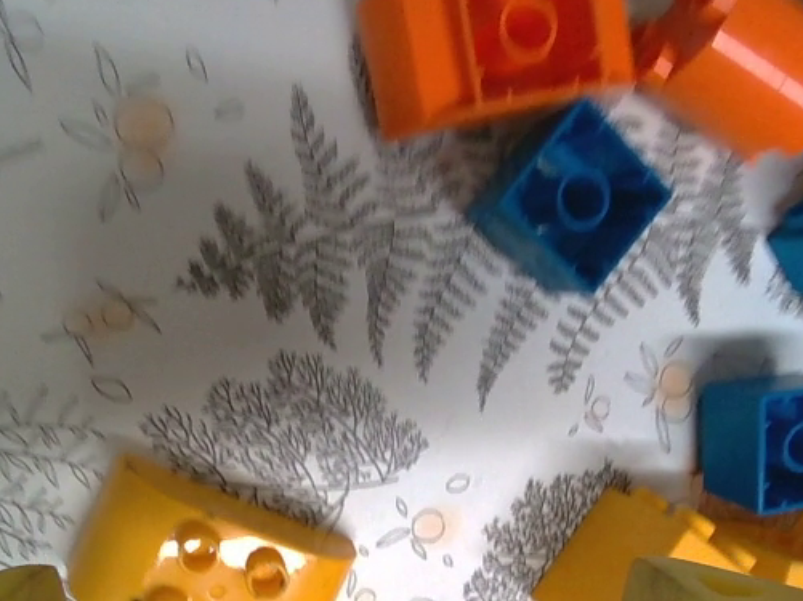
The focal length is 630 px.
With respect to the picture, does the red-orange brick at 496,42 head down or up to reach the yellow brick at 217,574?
down
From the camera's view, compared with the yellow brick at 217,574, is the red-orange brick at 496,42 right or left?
right
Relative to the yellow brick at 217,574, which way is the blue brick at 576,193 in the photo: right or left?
right
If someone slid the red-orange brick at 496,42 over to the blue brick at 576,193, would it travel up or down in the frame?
down
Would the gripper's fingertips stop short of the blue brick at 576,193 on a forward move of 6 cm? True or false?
true
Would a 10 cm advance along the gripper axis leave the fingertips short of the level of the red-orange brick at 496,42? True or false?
false
